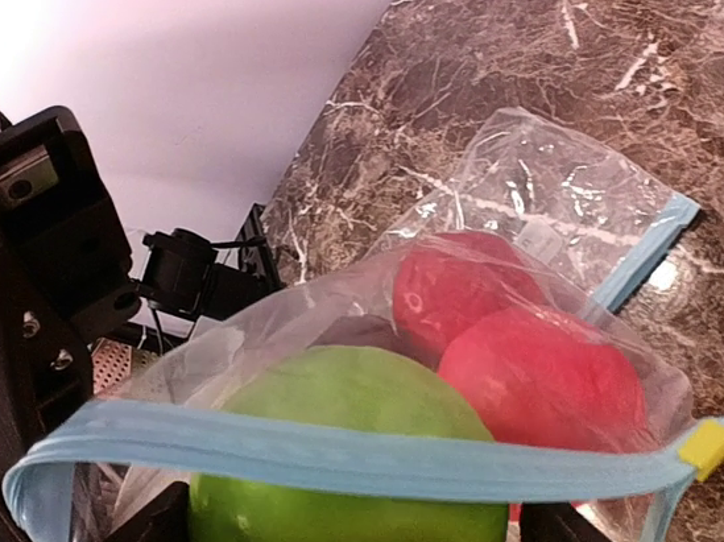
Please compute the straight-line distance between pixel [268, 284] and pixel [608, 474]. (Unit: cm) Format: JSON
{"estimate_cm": 45.7}
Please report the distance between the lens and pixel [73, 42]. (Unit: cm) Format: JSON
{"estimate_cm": 46.2}
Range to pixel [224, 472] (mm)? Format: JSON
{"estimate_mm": 60}
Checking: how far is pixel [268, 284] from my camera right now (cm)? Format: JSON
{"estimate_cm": 50.8}
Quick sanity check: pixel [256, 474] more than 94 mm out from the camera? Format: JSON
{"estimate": false}
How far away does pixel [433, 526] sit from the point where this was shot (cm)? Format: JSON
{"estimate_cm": 7.3}
